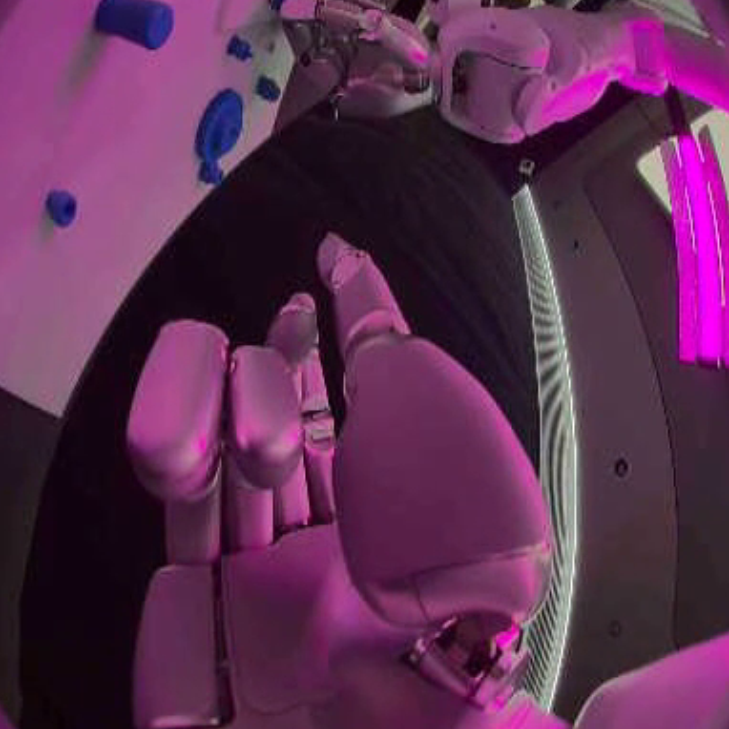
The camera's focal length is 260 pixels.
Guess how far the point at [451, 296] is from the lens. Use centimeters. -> Roughly 112.6 centimeters
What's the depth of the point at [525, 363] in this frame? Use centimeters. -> Roughly 148.8 centimeters
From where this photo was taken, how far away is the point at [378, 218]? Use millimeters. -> Roughly 939 millimeters
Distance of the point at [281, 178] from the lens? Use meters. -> Roughly 0.697 meters
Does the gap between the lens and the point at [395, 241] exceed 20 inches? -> Yes
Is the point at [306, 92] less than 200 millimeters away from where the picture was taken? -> No
